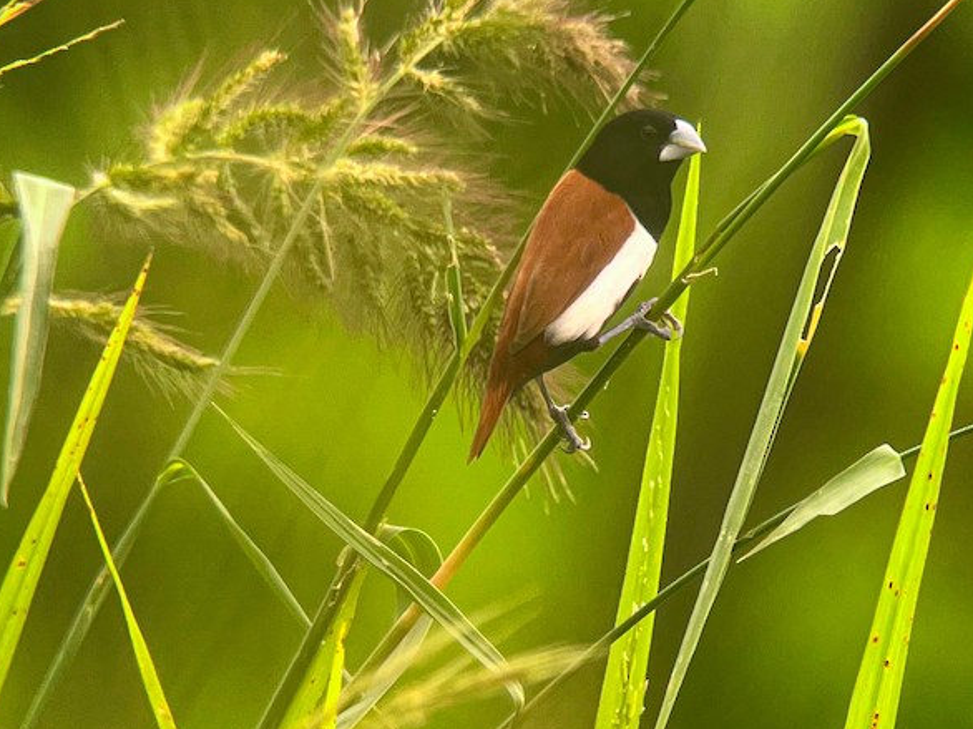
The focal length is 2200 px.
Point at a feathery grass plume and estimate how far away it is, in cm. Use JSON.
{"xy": [391, 148], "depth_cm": 62.3}
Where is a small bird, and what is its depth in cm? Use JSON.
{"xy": [588, 258], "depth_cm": 62.3}
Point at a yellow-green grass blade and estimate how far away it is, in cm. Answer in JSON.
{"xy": [772, 410], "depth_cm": 53.7}
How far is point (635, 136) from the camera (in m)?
0.661
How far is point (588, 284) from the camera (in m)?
0.618
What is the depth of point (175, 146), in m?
0.575
